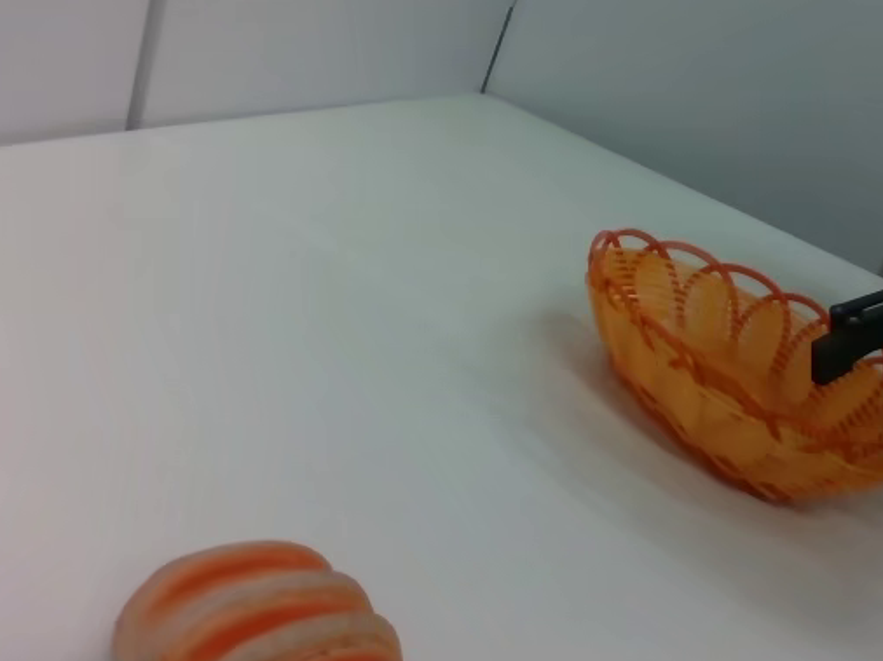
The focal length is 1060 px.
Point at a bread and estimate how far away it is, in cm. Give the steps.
Location: (271, 625)
Opposite edges: (117, 622), (388, 622)
Size in the image = 388 - 117 = 271 px
Real size ~ 6.0 cm
Distance from the camera = focal length * real size / size in the image = 1060 * 6.0 / 271 = 23.5 cm
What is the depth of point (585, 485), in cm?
40.0
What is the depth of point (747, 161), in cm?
85.4
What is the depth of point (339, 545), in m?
0.322
